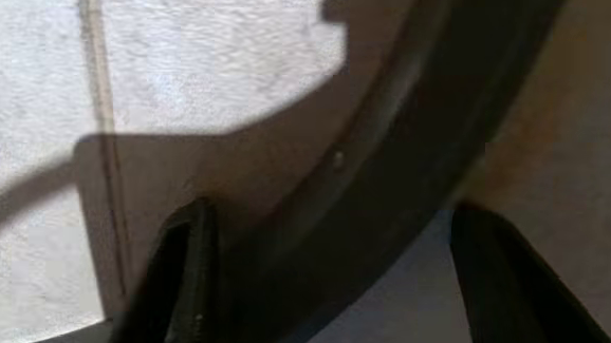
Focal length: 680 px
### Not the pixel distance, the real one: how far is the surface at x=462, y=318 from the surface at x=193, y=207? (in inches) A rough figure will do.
Estimated: 2 in.

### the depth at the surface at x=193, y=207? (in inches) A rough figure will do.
Roughly 5 in.

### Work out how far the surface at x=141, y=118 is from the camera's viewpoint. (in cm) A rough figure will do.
It's roughly 11 cm from the lens.

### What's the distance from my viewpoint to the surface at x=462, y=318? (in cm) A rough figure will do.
Maybe 14 cm.

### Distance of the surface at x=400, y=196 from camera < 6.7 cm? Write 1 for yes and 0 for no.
0

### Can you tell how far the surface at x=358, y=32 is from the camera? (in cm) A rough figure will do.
I'd estimate 11 cm.

